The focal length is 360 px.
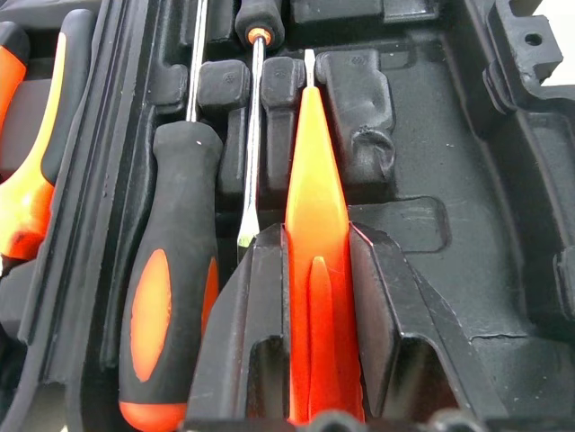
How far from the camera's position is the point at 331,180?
97 mm

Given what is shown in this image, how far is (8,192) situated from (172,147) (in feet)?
0.181

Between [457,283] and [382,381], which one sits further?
[457,283]

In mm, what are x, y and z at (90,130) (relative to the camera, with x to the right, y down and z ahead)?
(-65, -28, 115)

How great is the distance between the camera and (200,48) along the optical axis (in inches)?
5.19

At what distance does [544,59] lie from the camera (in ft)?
0.338

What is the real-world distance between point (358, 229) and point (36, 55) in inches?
6.23

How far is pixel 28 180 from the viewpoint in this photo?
0.114 meters

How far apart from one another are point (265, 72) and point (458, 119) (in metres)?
0.070

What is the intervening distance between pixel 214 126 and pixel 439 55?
91 mm

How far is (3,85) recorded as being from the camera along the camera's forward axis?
137 millimetres

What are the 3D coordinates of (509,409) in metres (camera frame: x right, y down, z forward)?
(0.058, 0.050, 0.092)

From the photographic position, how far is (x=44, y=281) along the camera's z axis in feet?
0.323

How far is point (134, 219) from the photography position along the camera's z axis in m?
0.106

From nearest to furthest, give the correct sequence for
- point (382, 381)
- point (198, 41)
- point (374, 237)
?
point (382, 381) < point (374, 237) < point (198, 41)

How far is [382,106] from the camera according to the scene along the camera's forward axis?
0.112m

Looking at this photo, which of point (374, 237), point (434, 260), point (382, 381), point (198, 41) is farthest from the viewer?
point (198, 41)

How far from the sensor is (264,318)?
0.203 ft

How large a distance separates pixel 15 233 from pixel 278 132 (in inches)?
3.44

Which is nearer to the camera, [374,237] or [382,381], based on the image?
[382,381]

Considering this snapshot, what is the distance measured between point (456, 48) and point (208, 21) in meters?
0.097

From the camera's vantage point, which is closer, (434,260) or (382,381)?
(382,381)

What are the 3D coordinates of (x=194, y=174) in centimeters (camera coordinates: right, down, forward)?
(-2.8, -1.3, 10.7)
